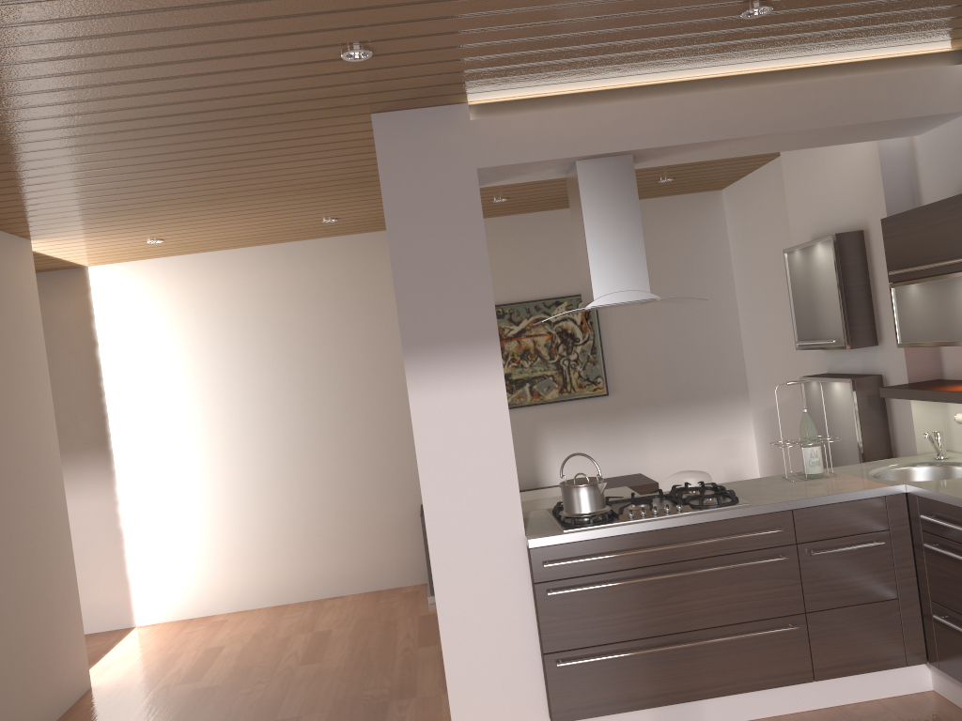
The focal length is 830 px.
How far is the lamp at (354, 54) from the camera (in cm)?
272.3
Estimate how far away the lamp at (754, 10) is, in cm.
281.1
